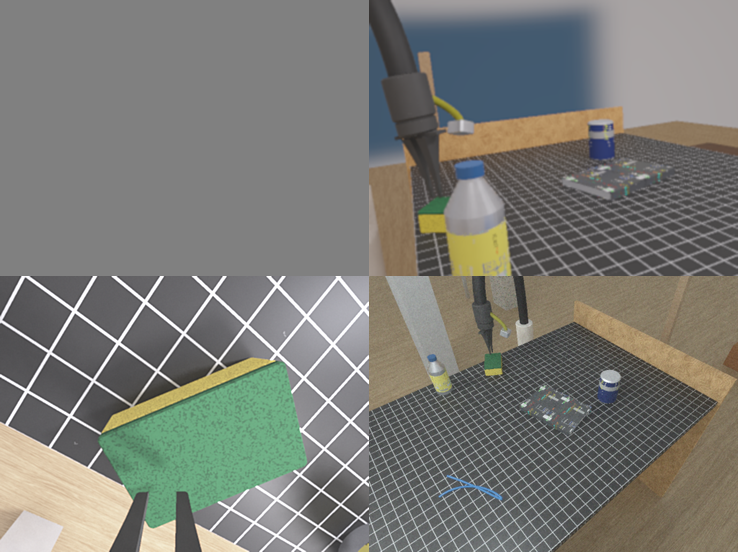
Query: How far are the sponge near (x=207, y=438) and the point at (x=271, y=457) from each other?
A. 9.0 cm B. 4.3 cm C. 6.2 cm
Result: B.
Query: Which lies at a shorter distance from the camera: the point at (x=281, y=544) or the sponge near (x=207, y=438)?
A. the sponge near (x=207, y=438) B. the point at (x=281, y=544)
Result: A.
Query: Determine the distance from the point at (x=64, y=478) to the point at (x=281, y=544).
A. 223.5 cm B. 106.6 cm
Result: B.
